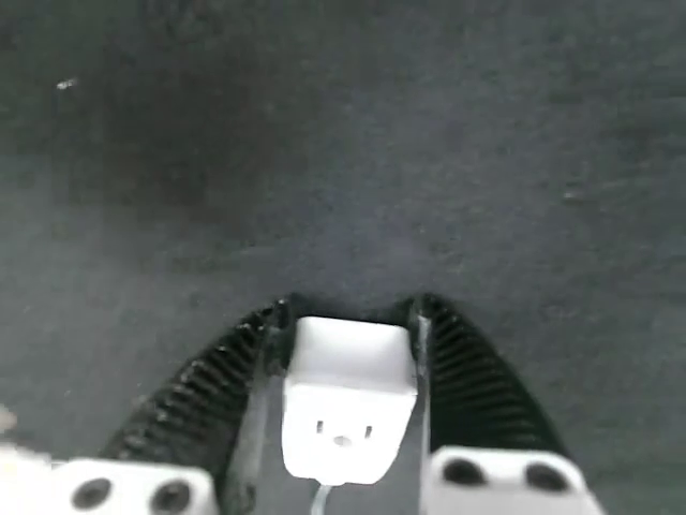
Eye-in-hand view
I want to know how far the surface at column 519, row 418 is from the camera. Answer in inches. No need to be exact. Tell me briefly.
=> The estimated depth of the surface at column 519, row 418 from the camera is 4 inches.
I want to know how far the surface at column 139, row 338 is from the camera. Answer in inches. No need to be exact. Tell me briefly.
=> The estimated depth of the surface at column 139, row 338 from the camera is 6 inches.
I want to know how far the surface at column 341, row 201 is from the camera. Answer in inches. No need to be exact. Tell me briefly.
=> The estimated depth of the surface at column 341, row 201 from the camera is 4 inches.
I want to know how far the surface at column 102, row 145 is from the camera. Answer in inches. No need to be exact. Tell me briefly.
=> The estimated depth of the surface at column 102, row 145 from the camera is 4 inches.
I want to know how far the surface at column 593, row 406 is from the camera. Answer in inches. No need to be exact. Tell me briefly.
=> The estimated depth of the surface at column 593, row 406 from the camera is 5 inches.
I want to know how far the surface at column 41, row 288 is from the camera. Answer in inches. No need to be exact. Tell me briefly.
=> The estimated depth of the surface at column 41, row 288 from the camera is 5 inches.
